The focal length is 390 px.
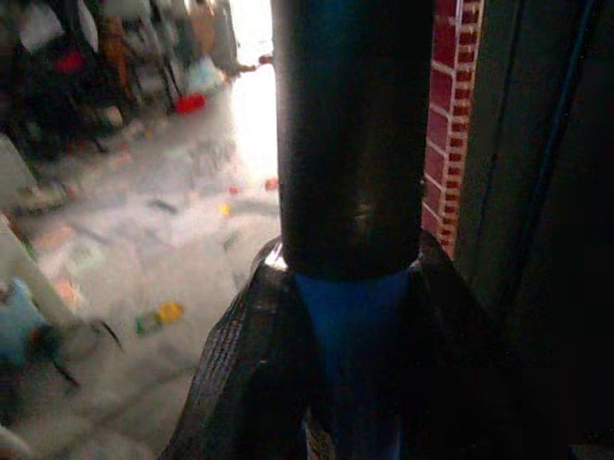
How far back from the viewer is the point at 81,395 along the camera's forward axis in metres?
0.992

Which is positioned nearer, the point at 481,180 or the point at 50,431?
the point at 481,180

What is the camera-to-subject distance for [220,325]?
7.1cm

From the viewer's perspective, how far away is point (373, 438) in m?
0.074

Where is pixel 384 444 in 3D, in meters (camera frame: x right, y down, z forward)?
(0.015, 0.042, 0.075)

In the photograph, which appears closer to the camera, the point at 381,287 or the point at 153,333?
the point at 381,287

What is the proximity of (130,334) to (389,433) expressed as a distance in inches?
47.93

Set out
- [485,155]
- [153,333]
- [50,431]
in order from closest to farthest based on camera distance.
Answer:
[485,155]
[50,431]
[153,333]

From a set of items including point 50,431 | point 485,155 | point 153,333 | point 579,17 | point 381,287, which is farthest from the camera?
point 153,333

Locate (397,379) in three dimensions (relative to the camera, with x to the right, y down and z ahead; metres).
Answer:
(0.017, 0.028, 0.071)

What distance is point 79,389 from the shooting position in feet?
3.300

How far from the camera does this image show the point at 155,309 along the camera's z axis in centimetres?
120.4

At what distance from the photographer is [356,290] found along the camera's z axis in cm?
6.3

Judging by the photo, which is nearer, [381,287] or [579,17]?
[381,287]

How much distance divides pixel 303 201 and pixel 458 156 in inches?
17.94

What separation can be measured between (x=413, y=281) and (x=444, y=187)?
48.3cm

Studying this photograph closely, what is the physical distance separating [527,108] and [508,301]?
33.4cm

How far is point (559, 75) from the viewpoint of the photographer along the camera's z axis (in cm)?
40.8

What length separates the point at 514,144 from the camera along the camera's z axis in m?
0.457

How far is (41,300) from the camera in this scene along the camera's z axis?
3.634ft

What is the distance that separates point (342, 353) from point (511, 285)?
633mm

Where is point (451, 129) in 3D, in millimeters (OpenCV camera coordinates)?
(173, -116, 464)

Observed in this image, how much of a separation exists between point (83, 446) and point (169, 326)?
344 mm
